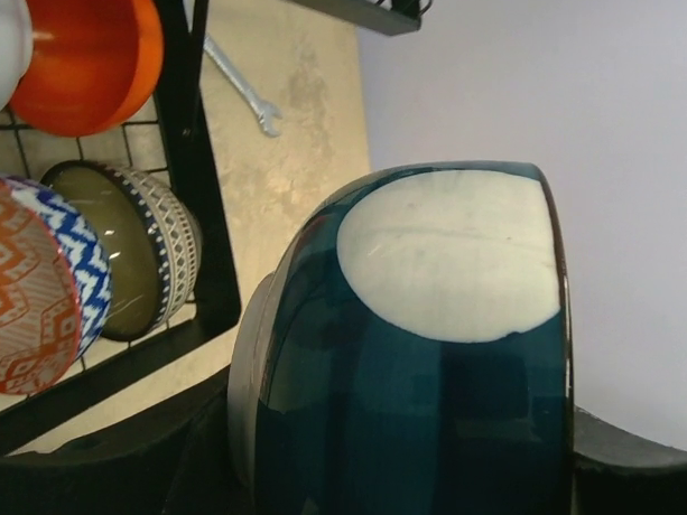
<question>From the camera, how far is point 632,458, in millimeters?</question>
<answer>56 mm</answer>
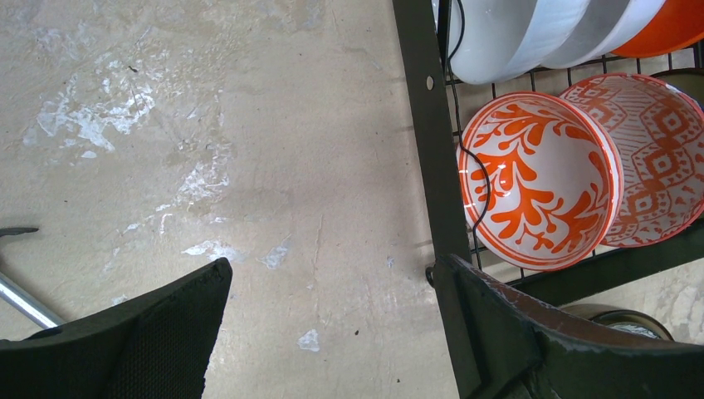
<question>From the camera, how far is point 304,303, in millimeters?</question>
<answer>265 mm</answer>
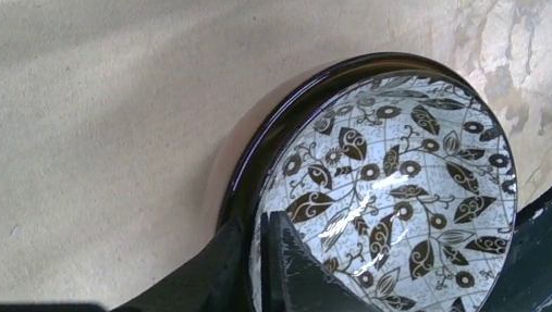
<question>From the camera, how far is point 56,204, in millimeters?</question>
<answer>179 mm</answer>
